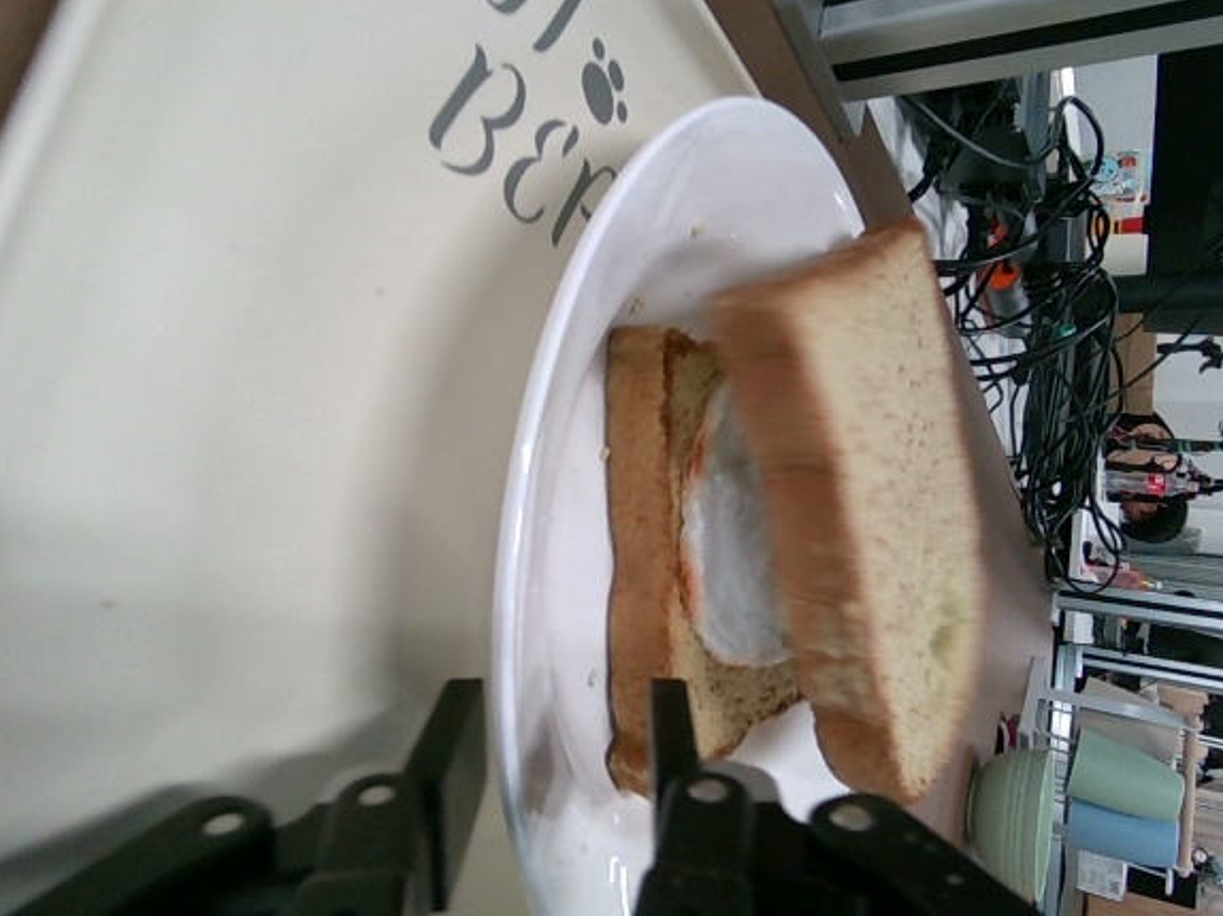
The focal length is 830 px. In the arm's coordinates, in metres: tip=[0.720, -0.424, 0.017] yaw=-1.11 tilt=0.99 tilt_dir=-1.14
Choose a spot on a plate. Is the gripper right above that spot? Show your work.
Plate: at (569, 533)
Spot straight below the gripper: (557, 723)
Error right in the picture ≈ 0.027 m
Error up in the picture ≈ 0.031 m
Picture right, in the arm's axes = (cos(yaw), sin(yaw)) = (cos(-1.11), sin(-1.11)) = (0.445, -0.896)
Picture up, in the arm's axes = (-sin(yaw), cos(yaw)) = (0.896, 0.445)
Move = error right × picture right + error up × picture up = 0.027 × (0.445, -0.896) + 0.031 × (0.896, 0.445) = (0.040, -0.010) m
Target = tip + move = (0.720, -0.424) + (0.040, -0.010) = (0.760, -0.434) m
Distance to move = √(0.040² + (-0.010)²) = 0.041 m
Lined up (within 0.02 m)? 0.041 ≥ 0.02, so no
